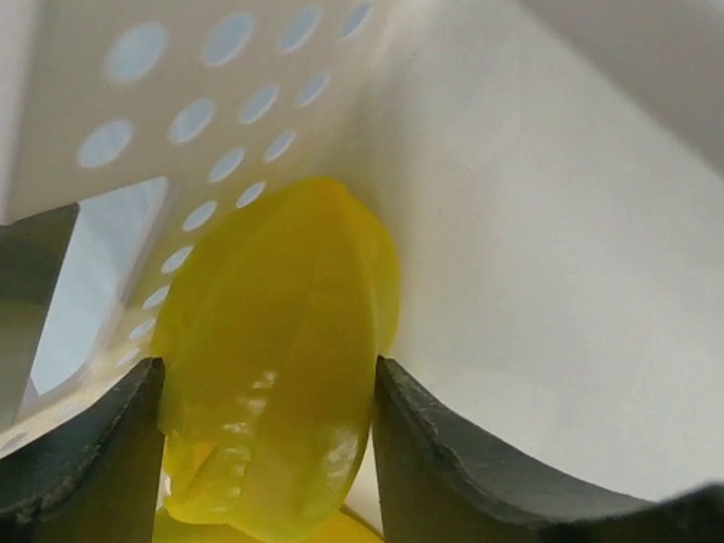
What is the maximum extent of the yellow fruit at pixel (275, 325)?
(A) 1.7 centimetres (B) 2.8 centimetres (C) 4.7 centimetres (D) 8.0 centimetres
D
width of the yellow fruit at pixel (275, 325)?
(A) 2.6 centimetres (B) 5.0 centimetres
B
